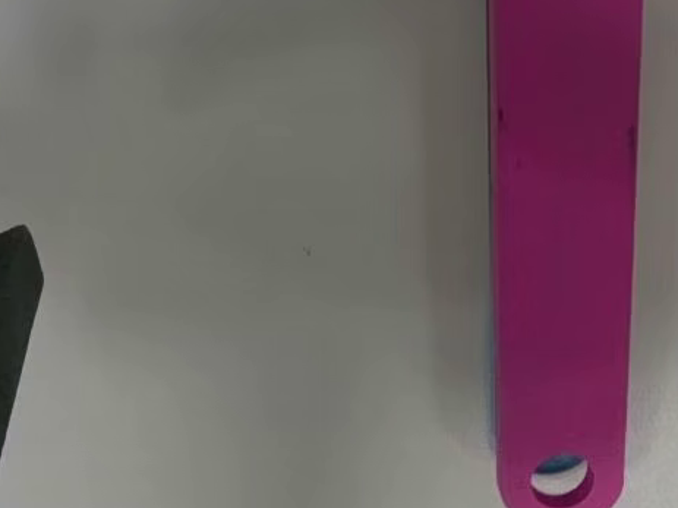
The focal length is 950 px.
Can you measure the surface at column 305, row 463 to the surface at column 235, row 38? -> The distance is about 7.0 cm.
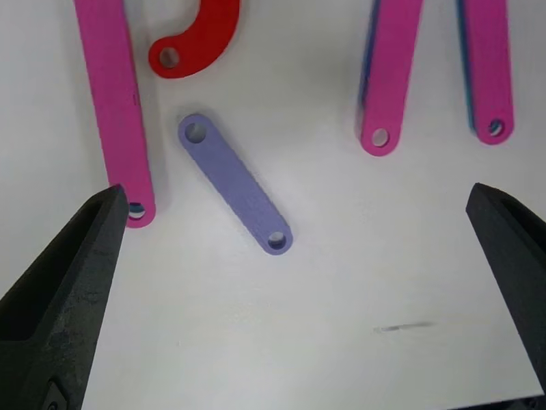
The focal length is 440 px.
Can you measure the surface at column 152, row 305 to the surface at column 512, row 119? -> The distance is about 21.8 cm.
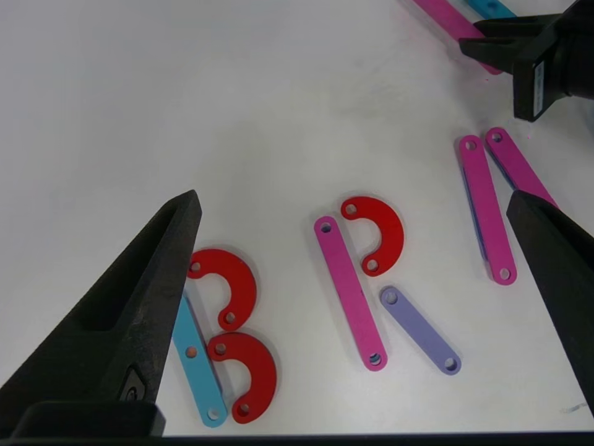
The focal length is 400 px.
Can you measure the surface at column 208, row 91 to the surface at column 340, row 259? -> The distance is about 19.2 cm.
